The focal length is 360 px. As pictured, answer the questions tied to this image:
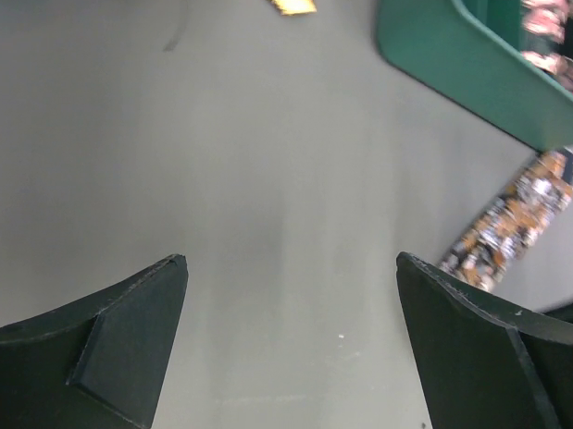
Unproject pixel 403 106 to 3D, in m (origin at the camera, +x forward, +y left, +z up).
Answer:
(0.333, -0.108, 0.100)

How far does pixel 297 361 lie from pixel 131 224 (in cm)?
14.4

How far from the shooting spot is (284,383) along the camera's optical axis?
0.244 m

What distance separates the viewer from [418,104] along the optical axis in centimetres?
34.5

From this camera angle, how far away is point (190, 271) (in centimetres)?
22.3

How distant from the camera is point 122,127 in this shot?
212 mm

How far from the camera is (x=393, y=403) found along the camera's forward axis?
28.9 centimetres

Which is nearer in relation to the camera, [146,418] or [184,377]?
[146,418]

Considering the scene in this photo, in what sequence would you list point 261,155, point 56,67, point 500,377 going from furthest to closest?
point 261,155
point 56,67
point 500,377

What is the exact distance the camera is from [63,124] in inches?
7.77

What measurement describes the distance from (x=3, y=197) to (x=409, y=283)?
0.198 m

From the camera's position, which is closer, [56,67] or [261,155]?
[56,67]

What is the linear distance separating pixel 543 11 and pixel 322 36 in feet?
0.693

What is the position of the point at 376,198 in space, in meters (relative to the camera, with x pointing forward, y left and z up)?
(0.305, -0.076, 0.014)

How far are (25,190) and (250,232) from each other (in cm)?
12.8

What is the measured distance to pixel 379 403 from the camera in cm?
28.1

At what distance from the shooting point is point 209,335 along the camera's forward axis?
224mm

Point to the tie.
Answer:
(507, 220)
